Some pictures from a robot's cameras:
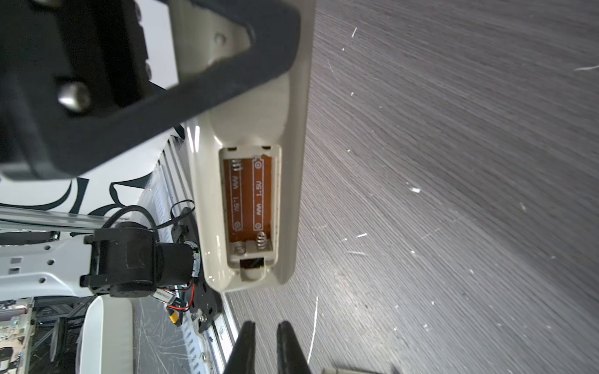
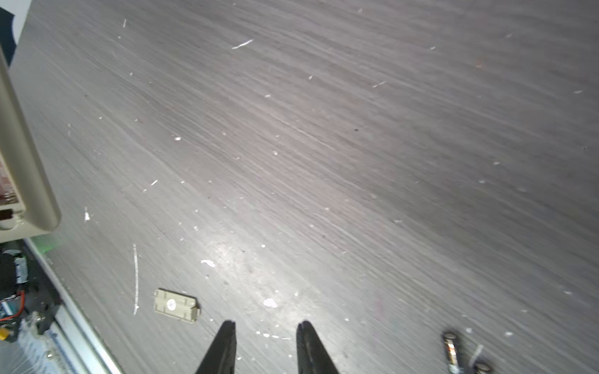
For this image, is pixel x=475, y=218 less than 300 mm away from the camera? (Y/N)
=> Y
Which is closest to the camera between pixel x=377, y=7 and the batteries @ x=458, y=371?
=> the batteries @ x=458, y=371
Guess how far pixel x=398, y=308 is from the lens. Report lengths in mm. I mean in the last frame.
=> 193 mm
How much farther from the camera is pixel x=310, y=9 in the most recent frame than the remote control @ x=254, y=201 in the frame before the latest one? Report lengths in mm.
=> 121 mm
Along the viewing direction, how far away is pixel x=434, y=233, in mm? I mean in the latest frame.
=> 192 mm
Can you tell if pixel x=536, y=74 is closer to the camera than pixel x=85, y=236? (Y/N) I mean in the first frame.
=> Y
